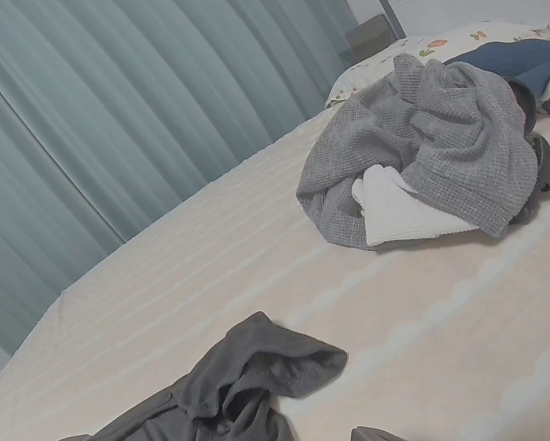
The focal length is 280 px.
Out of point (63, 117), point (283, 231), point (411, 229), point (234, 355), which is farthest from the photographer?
point (63, 117)

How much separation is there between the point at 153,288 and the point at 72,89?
132.8 cm

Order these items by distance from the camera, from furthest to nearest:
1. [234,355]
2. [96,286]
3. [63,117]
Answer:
[63,117] → [96,286] → [234,355]

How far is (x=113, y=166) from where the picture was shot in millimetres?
1330

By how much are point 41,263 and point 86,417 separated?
1.708m

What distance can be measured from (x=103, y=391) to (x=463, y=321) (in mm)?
368

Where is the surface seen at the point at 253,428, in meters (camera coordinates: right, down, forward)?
(-0.009, 0.126, 0.142)

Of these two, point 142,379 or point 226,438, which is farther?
point 142,379

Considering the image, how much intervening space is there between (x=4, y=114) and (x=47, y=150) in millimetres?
353

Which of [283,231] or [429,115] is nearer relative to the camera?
[429,115]

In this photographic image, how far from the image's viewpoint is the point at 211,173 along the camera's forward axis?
57.08 inches

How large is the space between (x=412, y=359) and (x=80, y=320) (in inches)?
28.17

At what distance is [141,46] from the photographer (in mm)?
1195

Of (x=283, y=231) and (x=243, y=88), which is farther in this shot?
(x=243, y=88)

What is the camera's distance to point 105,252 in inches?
57.04

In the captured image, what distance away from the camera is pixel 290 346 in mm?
166

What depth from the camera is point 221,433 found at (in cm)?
15.0

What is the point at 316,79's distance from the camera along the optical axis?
146.1 centimetres

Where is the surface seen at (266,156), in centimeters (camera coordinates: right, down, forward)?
(-2.3, -20.7, 93.9)

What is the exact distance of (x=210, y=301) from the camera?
318 mm

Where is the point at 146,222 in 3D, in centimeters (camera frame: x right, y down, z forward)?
(-69.9, -1.2, 145.2)

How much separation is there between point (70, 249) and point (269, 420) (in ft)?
5.718

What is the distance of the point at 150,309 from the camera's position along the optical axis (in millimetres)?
389
